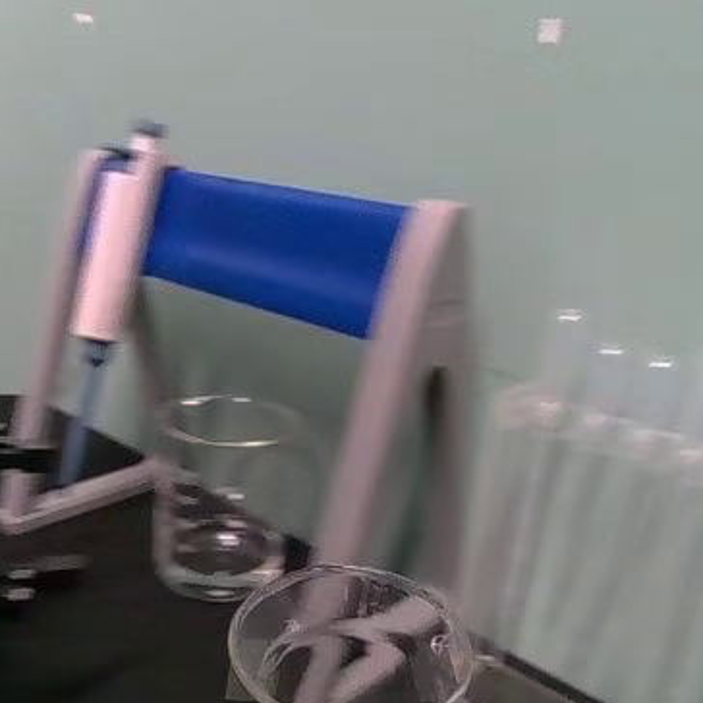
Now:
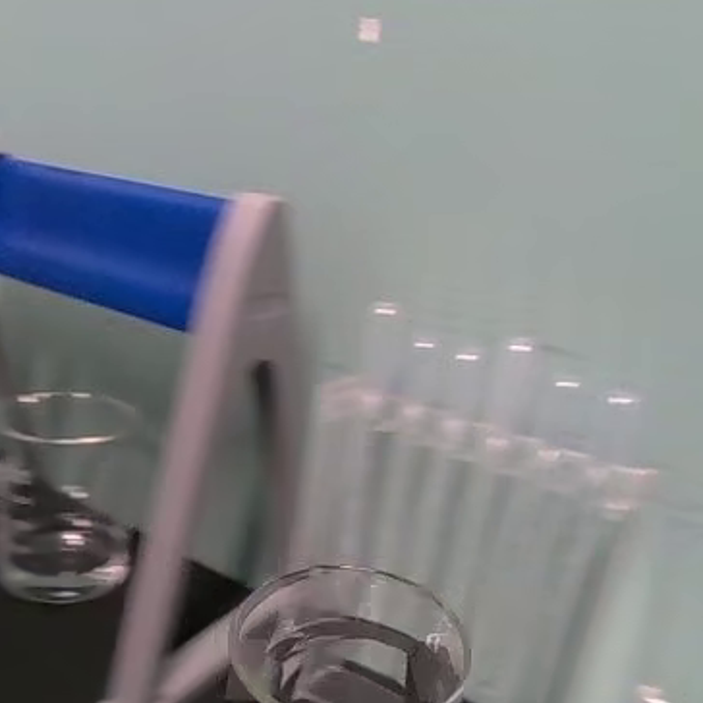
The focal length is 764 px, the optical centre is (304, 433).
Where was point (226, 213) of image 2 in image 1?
[408, 220]
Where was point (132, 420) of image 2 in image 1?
[292, 424]
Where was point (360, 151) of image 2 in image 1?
[537, 153]
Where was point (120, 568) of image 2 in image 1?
[275, 571]
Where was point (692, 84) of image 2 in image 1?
out of view
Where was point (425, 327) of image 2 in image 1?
[612, 334]
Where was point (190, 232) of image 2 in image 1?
[370, 239]
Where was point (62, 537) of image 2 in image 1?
[218, 538]
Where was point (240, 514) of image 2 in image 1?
[395, 520]
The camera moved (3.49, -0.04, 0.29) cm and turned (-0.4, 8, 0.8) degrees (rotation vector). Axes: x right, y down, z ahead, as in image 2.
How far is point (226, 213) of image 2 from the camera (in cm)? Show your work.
In image 1: (408, 220)
Lens distortion: small
With the camera's turn undone = (408, 220) rotated by (0.4, -8, -0.8) degrees = (298, 215)
Shift in x = 298 - 226 = 72 px
Pixels from centre = 298 - 304 = -6 px
Depth = (focal length * move right - pixels from centre * move ahead) / shift = (764 * 3.49 - (-6) * 0.29) / 72 = (2666.36 - (-1.74)) / 72 = 2668.1 / 72 = 37.1 cm
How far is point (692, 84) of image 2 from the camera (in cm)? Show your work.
In image 1: out of view, so can't triangulate
Depth by eye ≈ 32.2 cm
